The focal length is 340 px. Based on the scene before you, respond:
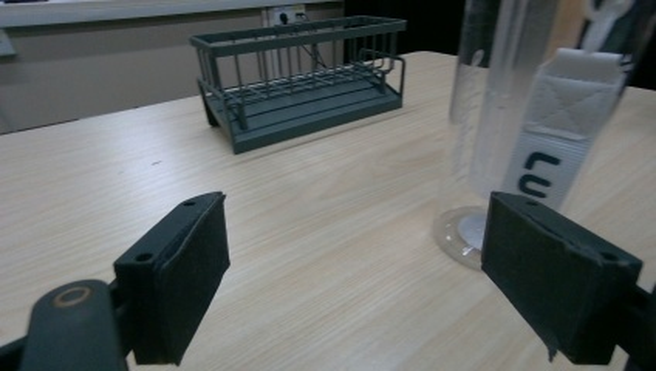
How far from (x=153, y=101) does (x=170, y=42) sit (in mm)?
277

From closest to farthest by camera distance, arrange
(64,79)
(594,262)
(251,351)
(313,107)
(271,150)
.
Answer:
(594,262), (251,351), (271,150), (313,107), (64,79)

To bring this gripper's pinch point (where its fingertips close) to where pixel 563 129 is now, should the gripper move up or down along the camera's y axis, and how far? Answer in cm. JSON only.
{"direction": "up", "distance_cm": 3.2}

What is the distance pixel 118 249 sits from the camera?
228mm

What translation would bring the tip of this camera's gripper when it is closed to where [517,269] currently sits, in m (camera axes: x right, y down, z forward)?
(0.037, 0.013, -0.031)

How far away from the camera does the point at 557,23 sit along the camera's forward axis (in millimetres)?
130

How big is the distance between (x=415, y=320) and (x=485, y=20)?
0.150 meters

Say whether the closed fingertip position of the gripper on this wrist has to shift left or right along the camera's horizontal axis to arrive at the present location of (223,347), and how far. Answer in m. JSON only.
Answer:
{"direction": "left", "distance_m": 0.062}

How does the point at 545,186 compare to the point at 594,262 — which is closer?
the point at 594,262

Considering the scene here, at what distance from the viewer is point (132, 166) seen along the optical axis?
0.331 m

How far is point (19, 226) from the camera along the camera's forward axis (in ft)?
0.832

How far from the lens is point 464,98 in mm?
174

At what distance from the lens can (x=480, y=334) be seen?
6.59 inches

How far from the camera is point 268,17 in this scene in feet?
5.384

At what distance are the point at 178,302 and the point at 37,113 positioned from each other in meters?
1.752

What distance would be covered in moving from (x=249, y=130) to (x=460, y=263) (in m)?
0.244

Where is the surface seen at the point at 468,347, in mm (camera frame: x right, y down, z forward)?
(68, 78, 162)

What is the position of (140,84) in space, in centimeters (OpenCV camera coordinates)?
(-83.9, -45.4, 148.8)

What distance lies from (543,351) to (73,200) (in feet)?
1.141

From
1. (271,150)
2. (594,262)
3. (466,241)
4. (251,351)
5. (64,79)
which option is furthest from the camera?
(64,79)

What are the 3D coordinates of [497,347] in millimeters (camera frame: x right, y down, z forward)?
(82, 78, 161)

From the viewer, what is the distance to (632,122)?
38.8cm

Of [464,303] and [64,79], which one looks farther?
[64,79]

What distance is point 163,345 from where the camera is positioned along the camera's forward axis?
0.066 meters

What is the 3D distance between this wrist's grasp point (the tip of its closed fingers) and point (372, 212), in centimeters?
14.6

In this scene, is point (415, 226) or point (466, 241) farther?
point (415, 226)
